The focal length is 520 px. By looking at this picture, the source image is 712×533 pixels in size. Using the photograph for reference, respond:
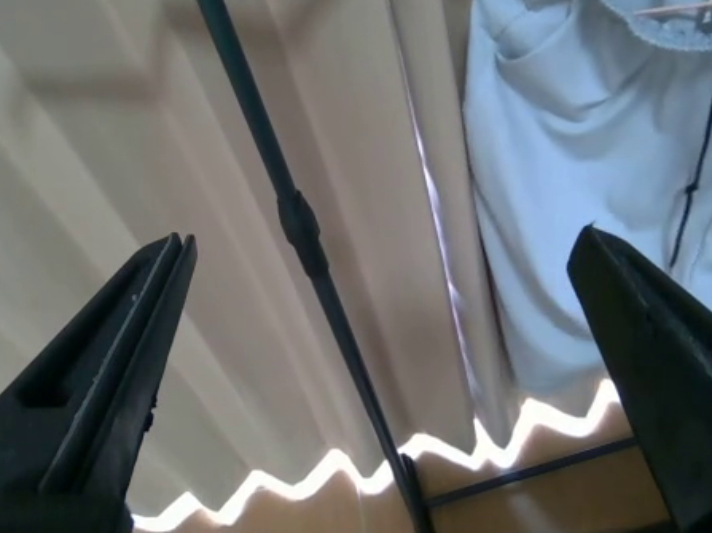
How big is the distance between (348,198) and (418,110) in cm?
17.8

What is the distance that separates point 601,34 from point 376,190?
1.111 feet

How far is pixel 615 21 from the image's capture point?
2.098ft

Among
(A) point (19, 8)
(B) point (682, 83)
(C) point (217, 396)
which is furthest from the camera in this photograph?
(C) point (217, 396)

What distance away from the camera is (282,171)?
454 mm

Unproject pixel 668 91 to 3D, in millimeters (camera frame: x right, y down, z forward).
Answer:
(417, -235, 704)

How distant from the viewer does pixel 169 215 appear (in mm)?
712

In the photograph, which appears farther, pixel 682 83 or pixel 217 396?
pixel 217 396

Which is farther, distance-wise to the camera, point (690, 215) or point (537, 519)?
point (537, 519)

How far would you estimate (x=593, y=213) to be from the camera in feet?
2.580

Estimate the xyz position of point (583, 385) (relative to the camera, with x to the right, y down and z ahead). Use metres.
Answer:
(0.473, 0.250, 1.092)

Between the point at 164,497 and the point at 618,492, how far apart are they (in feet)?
3.359

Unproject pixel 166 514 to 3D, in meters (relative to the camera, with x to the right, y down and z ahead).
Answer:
(-0.480, 0.626, 1.274)

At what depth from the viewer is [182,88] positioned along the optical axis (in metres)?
0.608

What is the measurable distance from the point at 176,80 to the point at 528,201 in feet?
1.645

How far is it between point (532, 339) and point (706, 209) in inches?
13.41

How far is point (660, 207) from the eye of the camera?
81.5 cm

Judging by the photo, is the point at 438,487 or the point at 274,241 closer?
the point at 274,241

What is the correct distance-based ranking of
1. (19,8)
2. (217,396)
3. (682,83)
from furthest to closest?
(217,396)
(682,83)
(19,8)

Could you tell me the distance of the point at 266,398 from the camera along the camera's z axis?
3.376ft

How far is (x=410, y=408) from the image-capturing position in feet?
3.734

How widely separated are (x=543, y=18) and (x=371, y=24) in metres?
0.206

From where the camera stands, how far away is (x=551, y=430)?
3.892 ft
